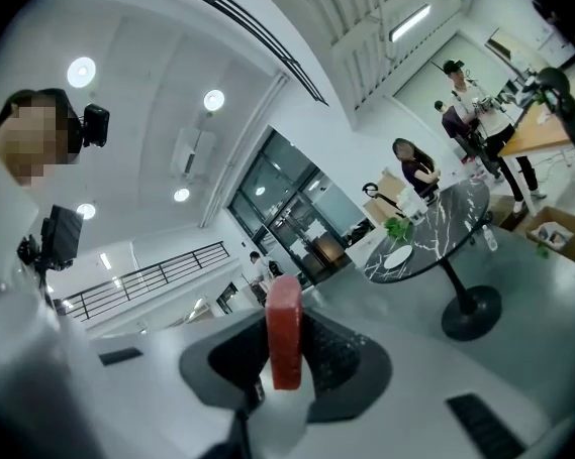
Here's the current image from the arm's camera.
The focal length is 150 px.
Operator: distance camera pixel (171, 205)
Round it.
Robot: Approximately 5.3m.
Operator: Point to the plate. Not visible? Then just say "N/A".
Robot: (396, 259)
